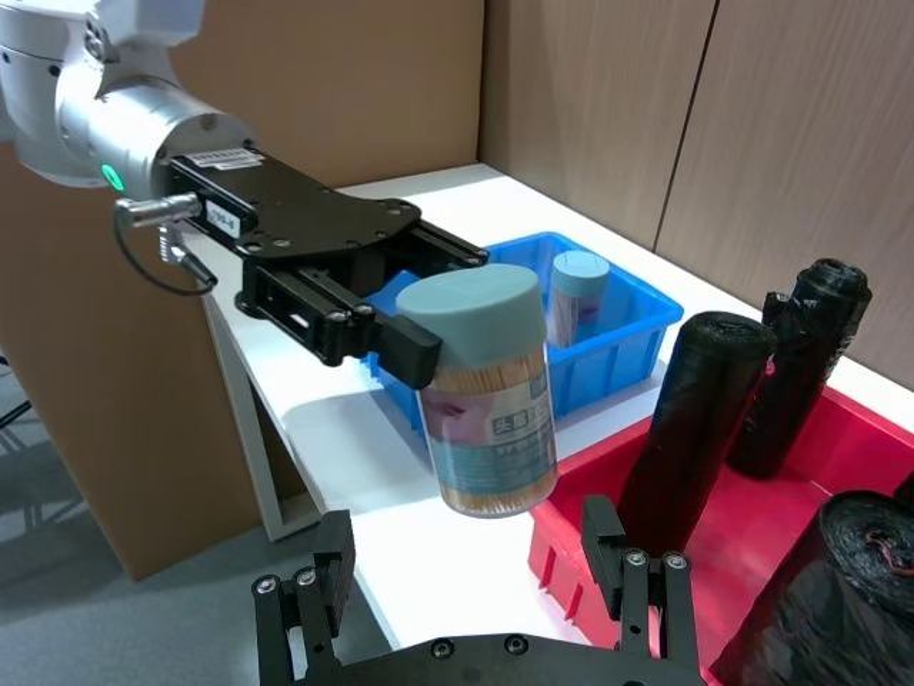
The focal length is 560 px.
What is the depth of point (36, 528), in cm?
109.5
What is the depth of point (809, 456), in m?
0.406
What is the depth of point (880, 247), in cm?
49.8
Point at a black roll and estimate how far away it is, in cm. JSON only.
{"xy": [721, 350], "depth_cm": 26.6}
